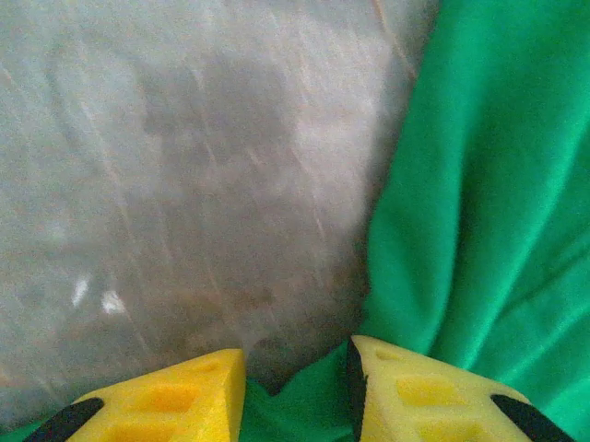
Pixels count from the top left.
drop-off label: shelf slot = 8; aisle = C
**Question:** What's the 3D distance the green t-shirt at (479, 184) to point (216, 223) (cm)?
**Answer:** Taking depth into account, the green t-shirt at (479, 184) and point (216, 223) are 6.8 centimeters apart.

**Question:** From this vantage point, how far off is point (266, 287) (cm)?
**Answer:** Measured from the camera, point (266, 287) is 9.3 centimeters away.

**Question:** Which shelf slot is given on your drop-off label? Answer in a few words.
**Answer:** Shelf slot 8

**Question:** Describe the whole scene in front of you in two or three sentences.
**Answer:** A piece of green fabric lies in loose folds along the right side and bottom of a shiny, greyish-brown surface with pale streaks. Two yellow gripper fingers with black parts reach in from the bottom edge, close to the cloth. The surface shows some dim reflections and a couple of bright glints.

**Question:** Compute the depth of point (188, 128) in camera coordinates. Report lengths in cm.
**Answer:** From the viewpoint of this photo, point (188, 128) is 7.9 centimeters away.

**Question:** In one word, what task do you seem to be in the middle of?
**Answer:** Folding

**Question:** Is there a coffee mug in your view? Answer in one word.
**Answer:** No

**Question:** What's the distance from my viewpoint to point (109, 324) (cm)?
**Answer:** In this image, the depth of point (109, 324) is roughly 8.8 centimeters.

